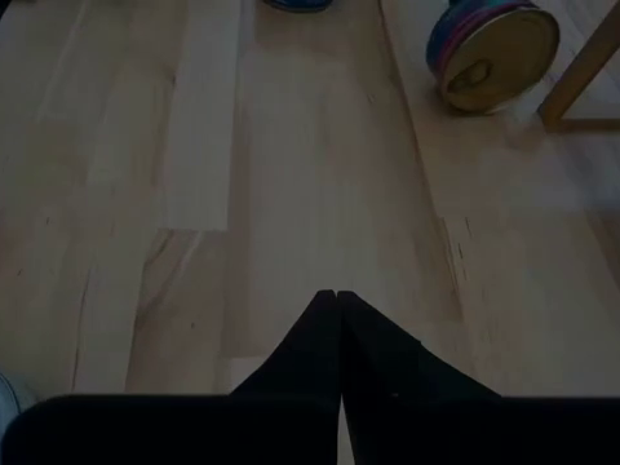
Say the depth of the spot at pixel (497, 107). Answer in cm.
The spot at pixel (497, 107) appears at a camera distance of 34.7cm.

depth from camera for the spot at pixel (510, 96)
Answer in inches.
From where the picture was taken, the spot at pixel (510, 96) is about 13.1in away.

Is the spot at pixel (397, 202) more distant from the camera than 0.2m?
yep

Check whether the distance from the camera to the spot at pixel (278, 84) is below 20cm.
nope

